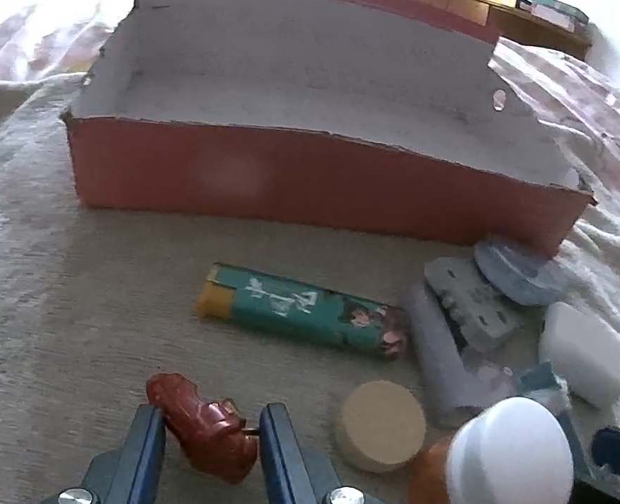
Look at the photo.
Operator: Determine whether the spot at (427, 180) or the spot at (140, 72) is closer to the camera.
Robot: Looks like the spot at (427, 180).
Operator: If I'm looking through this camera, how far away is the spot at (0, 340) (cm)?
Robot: I'd estimate 12.4 centimeters.
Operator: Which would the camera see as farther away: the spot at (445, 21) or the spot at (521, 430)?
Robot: The spot at (445, 21).
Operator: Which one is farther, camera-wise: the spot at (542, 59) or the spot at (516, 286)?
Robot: The spot at (542, 59), I'd say.
